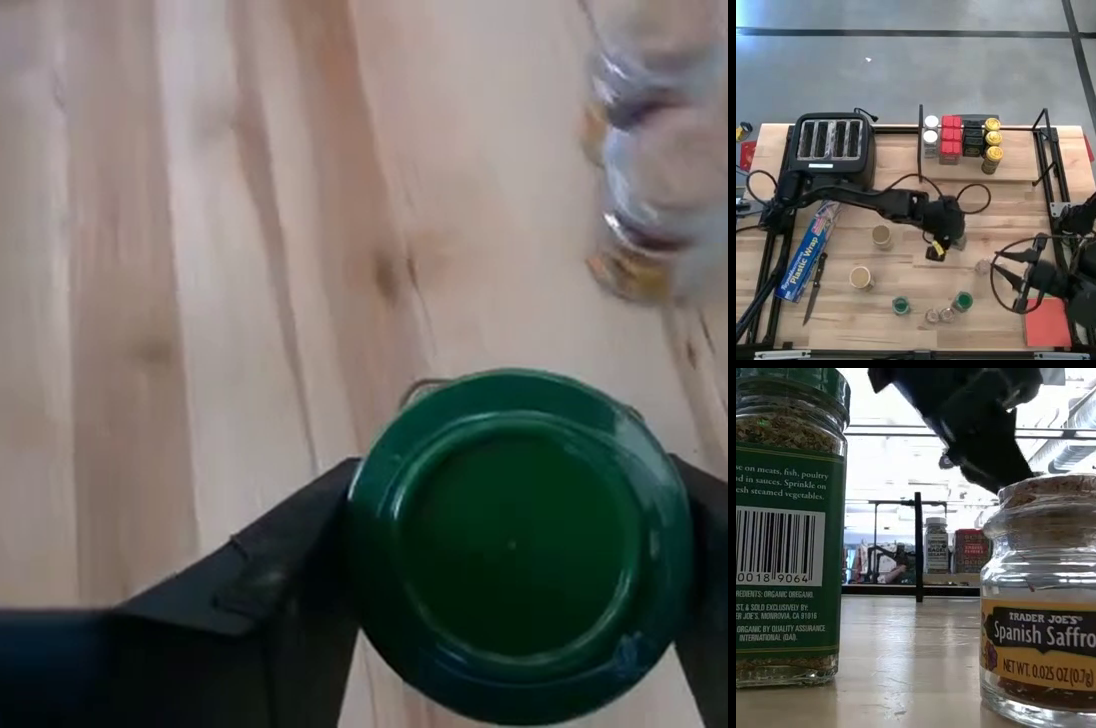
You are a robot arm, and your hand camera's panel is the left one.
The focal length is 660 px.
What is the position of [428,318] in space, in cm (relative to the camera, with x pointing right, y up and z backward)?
(2.4, 1.6, -23.7)

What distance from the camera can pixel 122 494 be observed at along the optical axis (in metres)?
0.240

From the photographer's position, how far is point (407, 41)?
281 mm

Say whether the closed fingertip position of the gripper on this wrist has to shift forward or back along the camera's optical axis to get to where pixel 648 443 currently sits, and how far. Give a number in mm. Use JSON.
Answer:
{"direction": "back", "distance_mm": 29}

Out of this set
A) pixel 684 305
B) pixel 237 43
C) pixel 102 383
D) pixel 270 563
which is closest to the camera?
pixel 270 563

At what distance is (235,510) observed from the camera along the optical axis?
229 mm

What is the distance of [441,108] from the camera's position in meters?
0.266

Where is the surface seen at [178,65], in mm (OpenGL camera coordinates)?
(-81, 133, -302)

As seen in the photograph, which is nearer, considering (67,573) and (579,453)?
(579,453)

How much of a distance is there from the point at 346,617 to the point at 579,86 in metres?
0.242

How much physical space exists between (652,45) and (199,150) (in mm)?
182

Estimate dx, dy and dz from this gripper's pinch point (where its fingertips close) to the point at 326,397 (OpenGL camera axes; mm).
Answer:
(-35, 8, -128)

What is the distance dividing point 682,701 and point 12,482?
0.237 m

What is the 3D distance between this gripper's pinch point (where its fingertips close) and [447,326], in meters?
0.132

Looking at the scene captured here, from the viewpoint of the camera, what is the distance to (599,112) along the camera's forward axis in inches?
8.71

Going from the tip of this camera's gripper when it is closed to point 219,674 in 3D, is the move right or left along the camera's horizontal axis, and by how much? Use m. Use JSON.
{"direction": "left", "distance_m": 0.033}

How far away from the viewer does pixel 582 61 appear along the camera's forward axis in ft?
0.849

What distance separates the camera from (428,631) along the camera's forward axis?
80mm

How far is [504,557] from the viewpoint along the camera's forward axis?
7.9cm

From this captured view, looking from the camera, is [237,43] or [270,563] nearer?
[270,563]

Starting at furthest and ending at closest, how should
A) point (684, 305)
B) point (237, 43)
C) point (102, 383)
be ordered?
point (237, 43) → point (102, 383) → point (684, 305)

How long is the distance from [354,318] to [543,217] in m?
0.080

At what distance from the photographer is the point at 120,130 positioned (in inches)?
11.67

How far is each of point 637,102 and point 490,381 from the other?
162 millimetres

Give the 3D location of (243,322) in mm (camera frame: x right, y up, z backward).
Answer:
(-44, 16, -253)

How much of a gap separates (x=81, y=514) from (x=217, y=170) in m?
0.143
